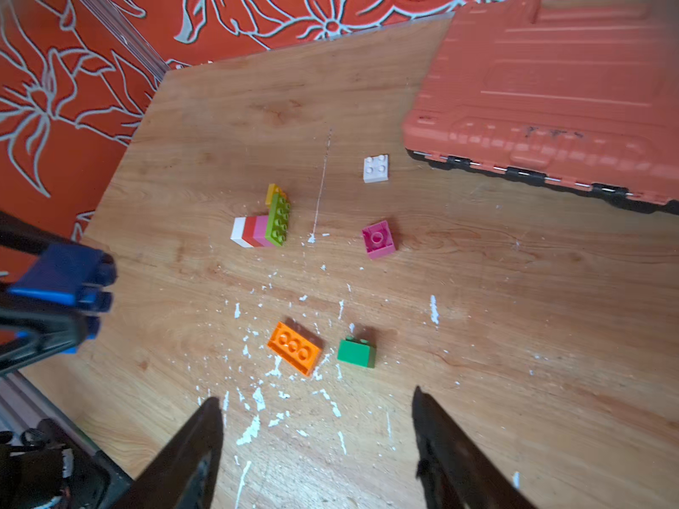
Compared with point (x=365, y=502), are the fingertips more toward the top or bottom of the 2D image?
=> top
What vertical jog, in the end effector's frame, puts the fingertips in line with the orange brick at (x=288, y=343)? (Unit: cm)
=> down by 16 cm
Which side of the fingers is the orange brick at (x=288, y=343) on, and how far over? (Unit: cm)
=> left by 4 cm
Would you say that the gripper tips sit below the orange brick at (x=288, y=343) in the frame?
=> yes
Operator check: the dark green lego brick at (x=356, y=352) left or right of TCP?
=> right
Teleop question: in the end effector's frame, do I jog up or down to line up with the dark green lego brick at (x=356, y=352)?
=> down
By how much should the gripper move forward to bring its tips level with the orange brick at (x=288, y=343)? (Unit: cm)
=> ~19 cm
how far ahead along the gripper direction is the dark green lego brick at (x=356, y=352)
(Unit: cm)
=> ~15 cm
